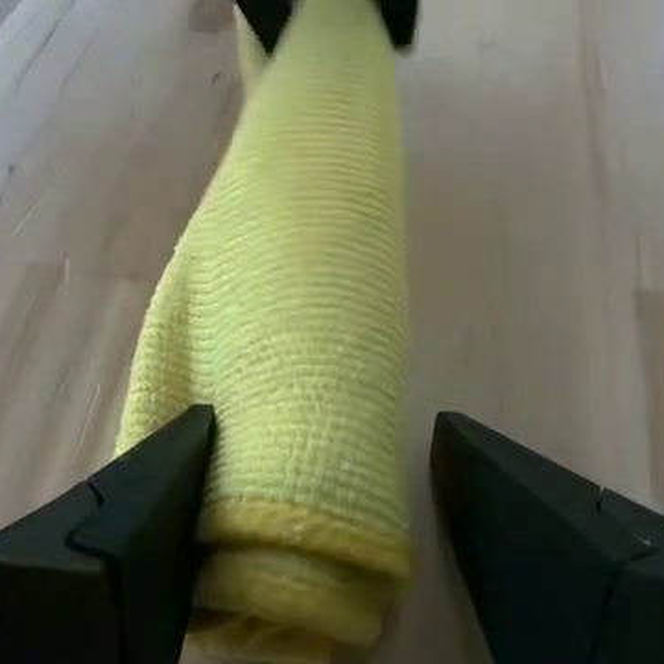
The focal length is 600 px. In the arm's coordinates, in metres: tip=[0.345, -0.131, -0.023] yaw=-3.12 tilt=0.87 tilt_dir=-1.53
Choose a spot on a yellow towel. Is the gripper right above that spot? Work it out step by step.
Yellow towel: pixel (273, 332)
Going straight down, the gripper lands at: (336, 441)
Gap right in the picture ≈ -0.011 m
Gap up in the picture ≈ 0.014 m
Picture right, in the arm's axes = (cos(yaw), sin(yaw)) = (cos(-3.12), sin(-3.12)) = (-1.000, -0.022)
Picture up, in the arm's axes = (-sin(yaw), cos(yaw)) = (0.022, -1.000)
Move = gap right × picture right + gap up × picture up = -0.011 × (-1.000, -0.022) + 0.014 × (0.022, -1.000) = (0.011, -0.014) m
New position = tip + move = (0.345, -0.131) + (0.011, -0.014) = (0.356, -0.145) m
Distance to move = √(0.011² + (-0.014)²) = 0.018 m
Lined up (within 0.02 m)? 0.018 < 0.02, so yes
